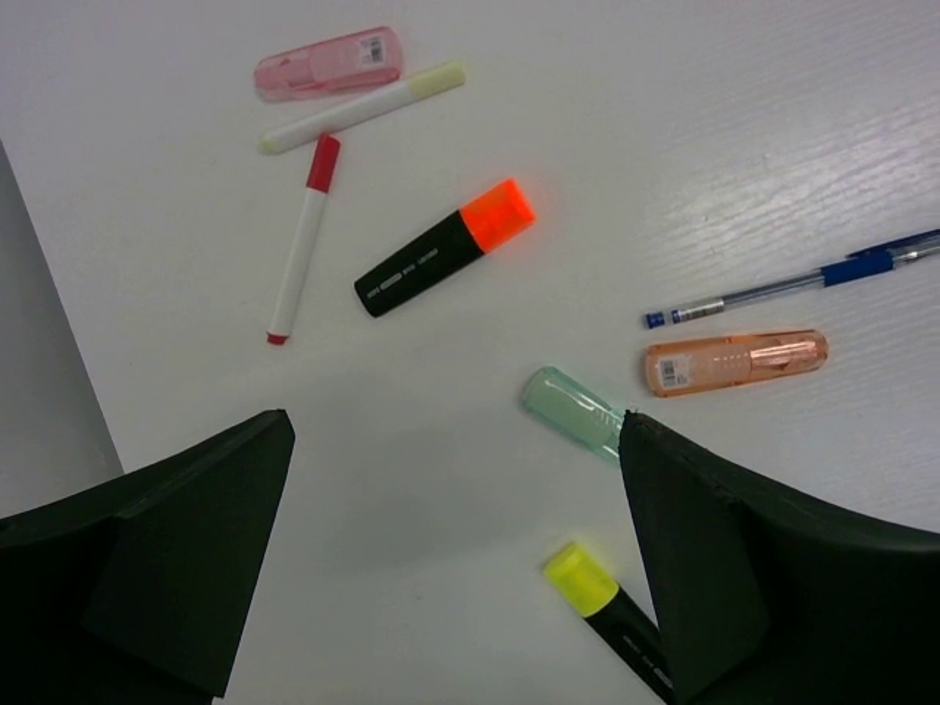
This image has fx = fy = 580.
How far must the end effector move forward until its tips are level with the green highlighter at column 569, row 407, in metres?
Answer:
approx. 0.09m
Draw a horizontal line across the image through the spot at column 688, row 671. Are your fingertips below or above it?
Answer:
above
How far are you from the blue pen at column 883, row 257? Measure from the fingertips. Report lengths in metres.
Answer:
approx. 0.24m
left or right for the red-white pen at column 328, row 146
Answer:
left
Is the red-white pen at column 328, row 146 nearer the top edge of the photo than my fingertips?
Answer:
yes
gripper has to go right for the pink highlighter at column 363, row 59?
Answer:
no
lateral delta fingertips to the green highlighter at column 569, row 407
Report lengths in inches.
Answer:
right: 2in
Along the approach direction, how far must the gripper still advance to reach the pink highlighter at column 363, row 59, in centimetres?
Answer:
approx. 23cm
